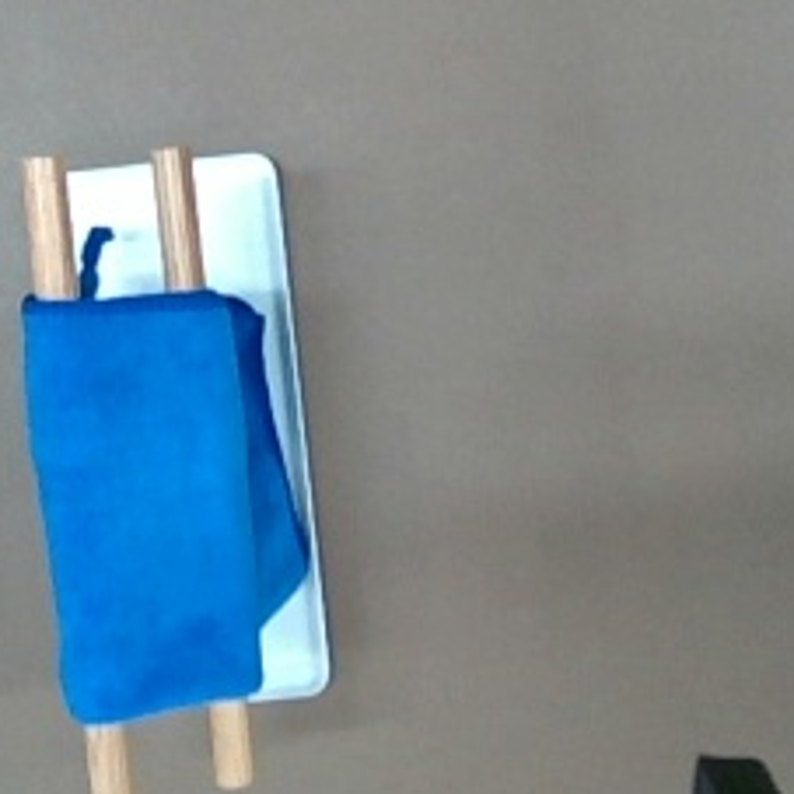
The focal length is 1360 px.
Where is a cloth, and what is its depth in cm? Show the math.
Position in the image: (169, 512)
Opposite edges: (143, 295), (195, 704)
Size in pixels = √((195 − 143)² + (704 − 295)²) = 412 px
Real size ≈ 14.8 cm
Distance from the camera = focal length × real size ÷ size in pixels = 1360 × 14.8 ÷ 412 = 48.9 cm
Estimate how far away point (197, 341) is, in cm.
48.7
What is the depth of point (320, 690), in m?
0.60
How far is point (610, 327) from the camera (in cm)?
60.1
